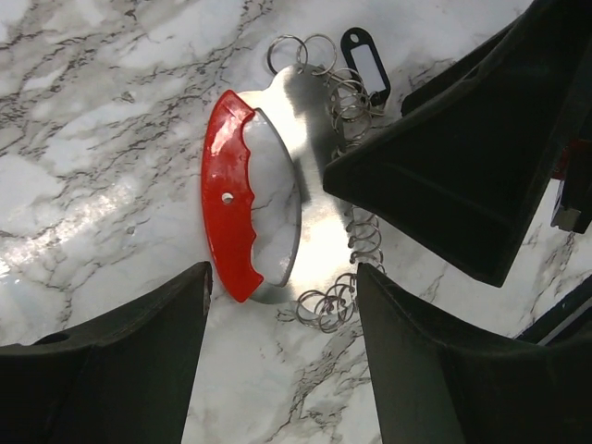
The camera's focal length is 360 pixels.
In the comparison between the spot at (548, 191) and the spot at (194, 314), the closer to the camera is the spot at (194, 314).
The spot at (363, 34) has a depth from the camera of 22.3 cm.
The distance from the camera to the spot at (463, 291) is 26.1 cm.
